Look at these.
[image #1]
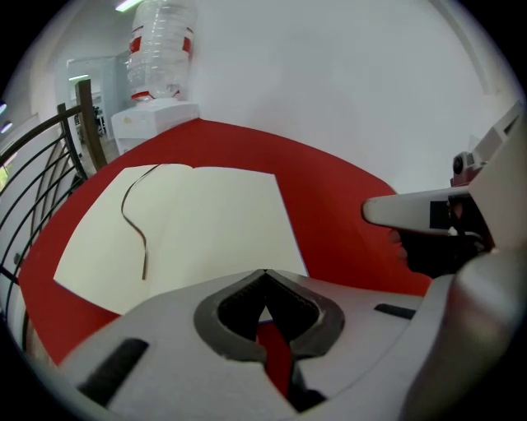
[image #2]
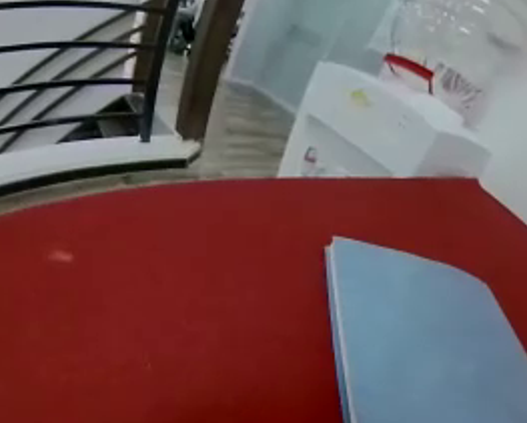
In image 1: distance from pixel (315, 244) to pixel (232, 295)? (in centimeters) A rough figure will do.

around 13 centimetres

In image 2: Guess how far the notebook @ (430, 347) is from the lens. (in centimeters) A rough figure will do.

around 13 centimetres

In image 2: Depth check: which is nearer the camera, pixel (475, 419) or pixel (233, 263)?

pixel (475, 419)

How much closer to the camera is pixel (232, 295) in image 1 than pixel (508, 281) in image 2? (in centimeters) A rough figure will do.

18 centimetres

